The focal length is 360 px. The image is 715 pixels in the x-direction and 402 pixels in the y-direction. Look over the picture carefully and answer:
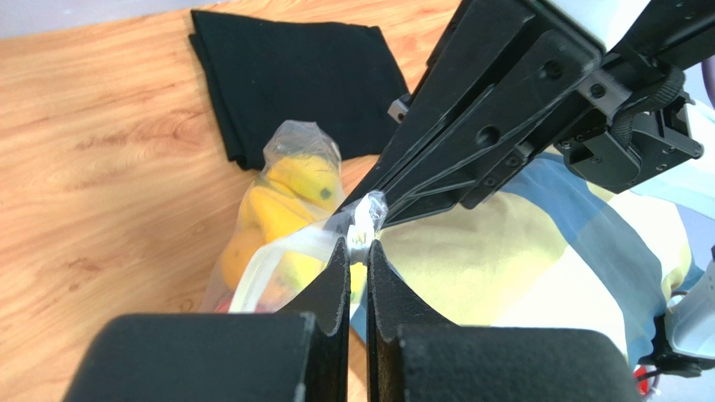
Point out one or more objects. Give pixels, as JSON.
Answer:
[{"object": "orange fruit", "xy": [232, 251]}]

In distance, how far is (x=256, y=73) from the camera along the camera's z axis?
1.506ft

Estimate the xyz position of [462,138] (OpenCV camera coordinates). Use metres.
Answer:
(0.042, -0.028, 0.152)

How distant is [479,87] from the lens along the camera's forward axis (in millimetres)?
149

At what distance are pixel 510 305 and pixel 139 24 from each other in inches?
20.33

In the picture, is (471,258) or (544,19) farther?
(471,258)

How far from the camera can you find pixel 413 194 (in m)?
0.163

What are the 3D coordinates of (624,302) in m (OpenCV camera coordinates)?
(0.306, 0.114, 0.418)

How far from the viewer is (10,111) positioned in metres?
0.339

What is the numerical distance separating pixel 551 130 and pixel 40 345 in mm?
410

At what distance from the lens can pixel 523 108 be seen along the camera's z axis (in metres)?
0.142

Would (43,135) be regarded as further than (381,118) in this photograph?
No

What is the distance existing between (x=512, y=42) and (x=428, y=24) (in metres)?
0.618

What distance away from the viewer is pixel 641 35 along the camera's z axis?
17.1 cm

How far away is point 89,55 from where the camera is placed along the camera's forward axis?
387mm

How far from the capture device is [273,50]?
485 mm

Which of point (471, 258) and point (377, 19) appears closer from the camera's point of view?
point (471, 258)

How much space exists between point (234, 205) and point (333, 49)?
281mm
